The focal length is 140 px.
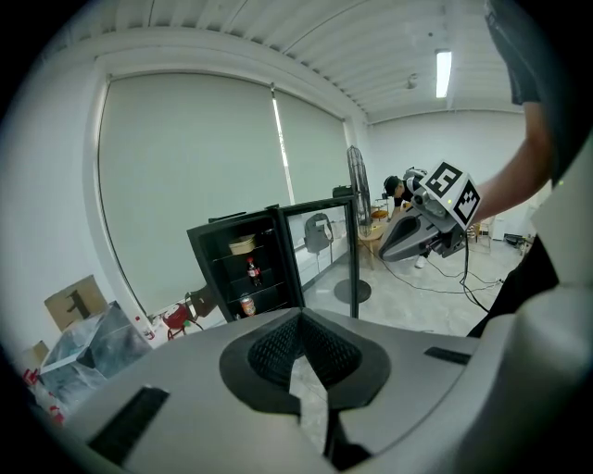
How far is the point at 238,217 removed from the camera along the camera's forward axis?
54.5 cm

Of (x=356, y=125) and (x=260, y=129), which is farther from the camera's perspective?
(x=356, y=125)

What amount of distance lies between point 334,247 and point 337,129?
2748mm

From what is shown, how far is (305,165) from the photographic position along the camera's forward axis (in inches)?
70.13

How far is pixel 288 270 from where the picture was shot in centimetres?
65.1

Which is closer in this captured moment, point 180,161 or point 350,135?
point 180,161

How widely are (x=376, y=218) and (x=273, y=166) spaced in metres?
2.39

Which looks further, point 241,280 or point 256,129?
point 256,129

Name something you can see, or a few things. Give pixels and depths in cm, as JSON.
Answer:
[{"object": "can", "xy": [246, 304], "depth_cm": 66.4}, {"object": "round lidded bowl", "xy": [242, 246], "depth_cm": 62.0}, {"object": "cola bottle", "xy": [250, 270], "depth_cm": 69.5}]

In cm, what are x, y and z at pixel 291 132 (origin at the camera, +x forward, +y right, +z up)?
(157.9, -9.7, 137.8)

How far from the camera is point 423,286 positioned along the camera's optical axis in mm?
1227

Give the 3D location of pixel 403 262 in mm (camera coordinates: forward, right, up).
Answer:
(1757, 1535, -364)

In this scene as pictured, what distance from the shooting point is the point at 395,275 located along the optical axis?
5.072 feet

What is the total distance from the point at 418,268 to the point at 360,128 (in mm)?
3124

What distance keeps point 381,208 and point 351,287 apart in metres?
2.96

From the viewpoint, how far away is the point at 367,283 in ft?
4.99

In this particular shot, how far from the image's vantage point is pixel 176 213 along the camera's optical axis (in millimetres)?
918

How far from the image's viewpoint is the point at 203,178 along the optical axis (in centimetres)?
103.0
